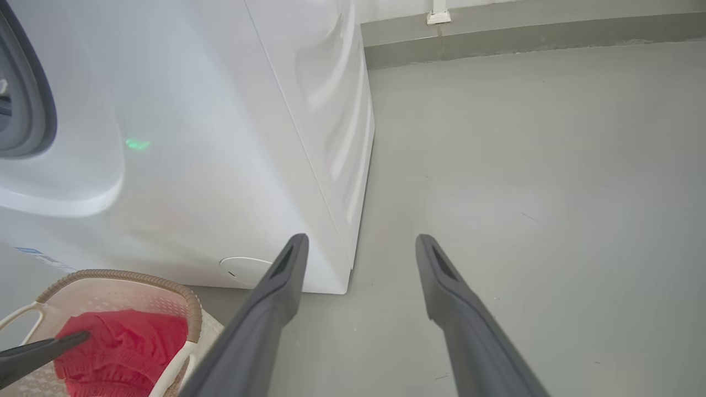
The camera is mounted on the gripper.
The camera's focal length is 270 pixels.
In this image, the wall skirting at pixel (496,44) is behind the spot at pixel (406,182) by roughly two hundred thirty millimetres.
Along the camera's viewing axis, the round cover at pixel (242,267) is three hundred fifty-five millimetres out.
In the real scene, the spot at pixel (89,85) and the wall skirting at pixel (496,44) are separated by nine hundred fifty-eight millimetres, point to point.
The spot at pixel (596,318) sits three hundred thirty-three millimetres from the camera.
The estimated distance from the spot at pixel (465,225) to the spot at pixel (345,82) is two hundred ninety-nine millimetres.
